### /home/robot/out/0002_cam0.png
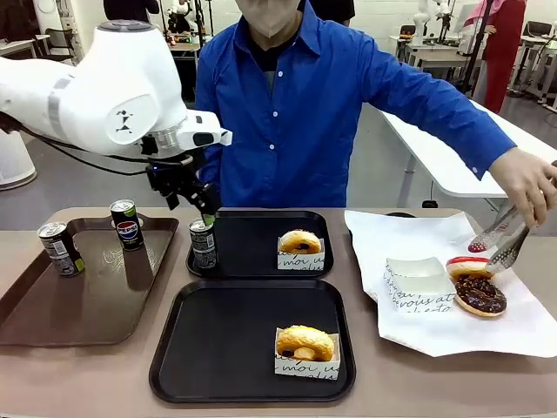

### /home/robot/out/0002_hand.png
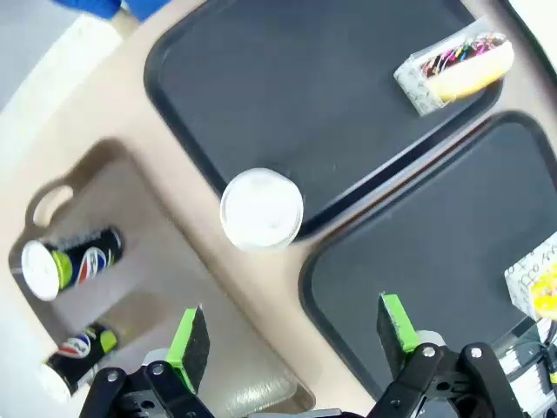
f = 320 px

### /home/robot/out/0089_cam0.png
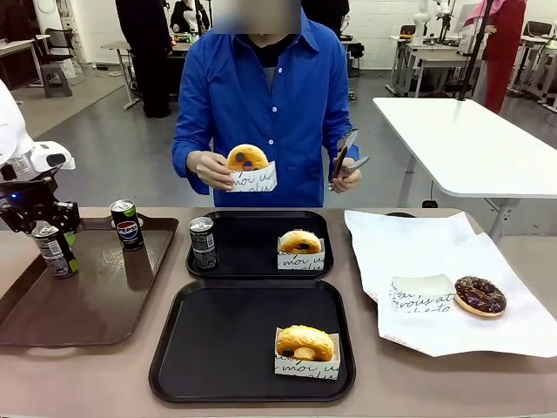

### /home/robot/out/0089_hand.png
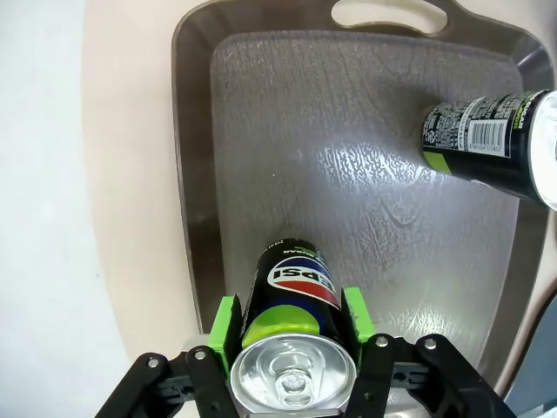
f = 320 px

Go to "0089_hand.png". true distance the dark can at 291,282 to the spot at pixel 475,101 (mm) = 140
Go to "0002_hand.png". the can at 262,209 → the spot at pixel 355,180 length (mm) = 141
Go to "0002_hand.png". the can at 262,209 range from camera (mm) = 191
